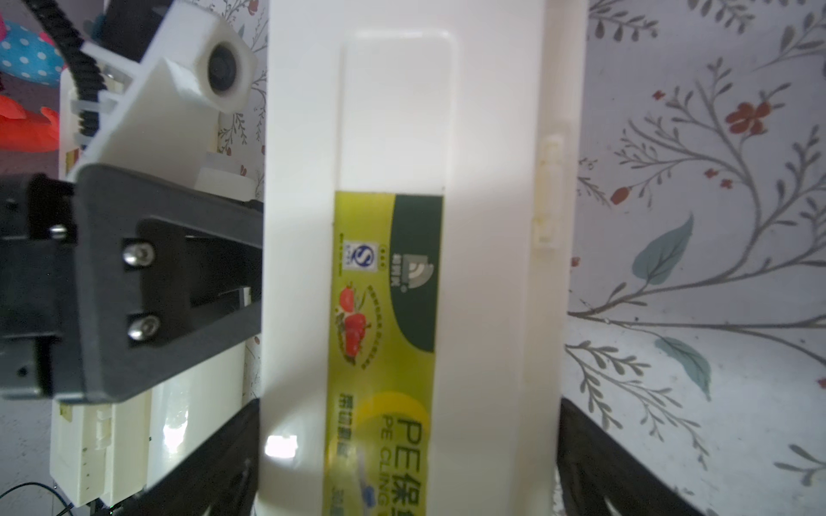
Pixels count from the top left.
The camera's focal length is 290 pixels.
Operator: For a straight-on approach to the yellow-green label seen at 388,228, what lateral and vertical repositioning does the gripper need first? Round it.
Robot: 0in left and 2in up
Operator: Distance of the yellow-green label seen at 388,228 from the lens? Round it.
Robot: 3in
